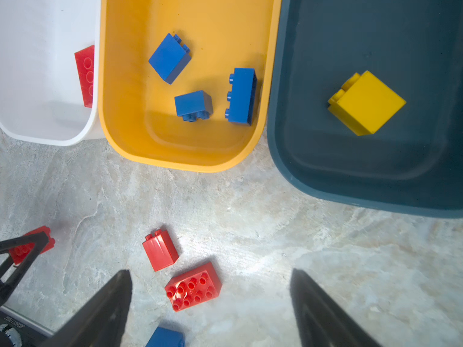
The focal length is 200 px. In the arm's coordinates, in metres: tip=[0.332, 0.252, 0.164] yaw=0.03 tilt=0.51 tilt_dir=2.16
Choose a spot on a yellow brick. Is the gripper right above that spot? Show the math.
Yellow brick: pixel (364, 104)
Where the gripper would land: (245, 205)
Offset right in the picture ≈ 0.102 m
Offset up in the picture ≈ 0.094 m
Picture right, in the arm's axes = (cos(yaw), sin(yaw)) = (cos(0.03), sin(0.03)) = (1.000, 0.030)
Picture up, in the arm's axes = (-sin(yaw), cos(yaw)) = (-0.030, 1.000)
Move = offset right × picture right + offset up × picture up = 0.102 × (1.000, 0.030) + 0.094 × (-0.030, 1.000) = (0.099, 0.097) m
Target = tip + move = (0.332, 0.252) + (0.099, 0.097) = (0.431, 0.349) m
Length of the move = √(0.099² + 0.097²) = 0.139 m
Lined up (within 0.02 m)? 0.139 ≥ 0.02, so no
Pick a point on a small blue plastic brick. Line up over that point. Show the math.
Small blue plastic brick: pixel (170, 58)
Where the gripper would land: (245, 205)
Offset right in the picture ≈ -0.080 m
Offset up in the picture ≈ 0.156 m
Picture right, in the arm's axes = (cos(yaw), sin(yaw)) = (cos(0.03), sin(0.03)) = (1.000, 0.030)
Picture up, in the arm's axes = (-sin(yaw), cos(yaw)) = (-0.030, 1.000)
Move = offset right × picture right + offset up × picture up = -0.080 × (1.000, 0.030) + 0.156 × (-0.030, 1.000) = (-0.085, 0.154) m
Target = tip + move = (0.332, 0.252) + (-0.085, 0.154) = (0.247, 0.406) m
Length of the move = √((-0.085)² + 0.154²) = 0.176 m
Lined up before the move (within 0.02 m)? 0.176 ≥ 0.02, so no
